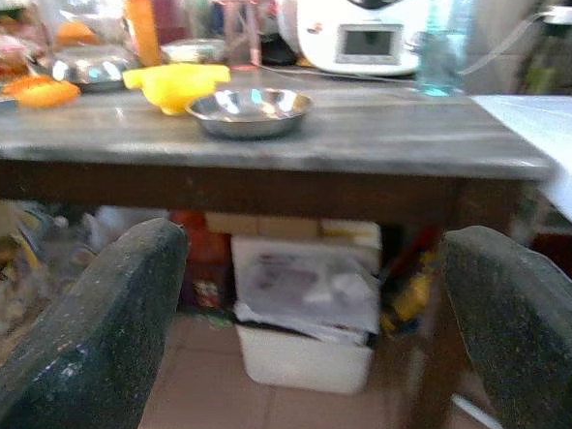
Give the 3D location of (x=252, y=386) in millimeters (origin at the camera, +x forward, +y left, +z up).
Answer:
(957, 84, -426)

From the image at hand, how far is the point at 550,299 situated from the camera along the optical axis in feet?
0.215

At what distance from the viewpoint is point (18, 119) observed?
55.6cm

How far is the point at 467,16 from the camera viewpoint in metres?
0.562

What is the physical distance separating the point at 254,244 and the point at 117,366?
946 mm

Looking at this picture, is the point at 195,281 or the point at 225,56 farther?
the point at 195,281

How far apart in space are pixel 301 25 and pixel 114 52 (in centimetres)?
35.3

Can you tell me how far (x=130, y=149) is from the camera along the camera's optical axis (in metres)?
0.428

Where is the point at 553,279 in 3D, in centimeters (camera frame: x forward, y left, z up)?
(7.0, -4.8, -1.2)

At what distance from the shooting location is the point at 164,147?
0.426 meters

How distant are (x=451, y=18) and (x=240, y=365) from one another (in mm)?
891

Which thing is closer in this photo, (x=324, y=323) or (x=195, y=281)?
(x=324, y=323)

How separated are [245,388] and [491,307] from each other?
3.201 ft

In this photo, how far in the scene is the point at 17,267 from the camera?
0.986 meters

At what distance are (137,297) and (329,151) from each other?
350 millimetres

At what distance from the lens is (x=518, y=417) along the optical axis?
0.229 feet

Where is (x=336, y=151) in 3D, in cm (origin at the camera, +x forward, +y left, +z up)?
(40.3, -5.2, 6.5)

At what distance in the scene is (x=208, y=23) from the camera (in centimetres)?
94.1

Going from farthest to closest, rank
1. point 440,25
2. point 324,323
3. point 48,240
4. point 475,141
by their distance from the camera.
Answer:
point 48,240 → point 324,323 → point 440,25 → point 475,141

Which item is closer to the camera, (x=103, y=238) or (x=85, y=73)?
(x=85, y=73)

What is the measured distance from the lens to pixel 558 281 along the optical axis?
69 millimetres

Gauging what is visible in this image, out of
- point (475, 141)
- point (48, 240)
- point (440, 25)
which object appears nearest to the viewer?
point (475, 141)

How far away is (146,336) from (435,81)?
0.640 m
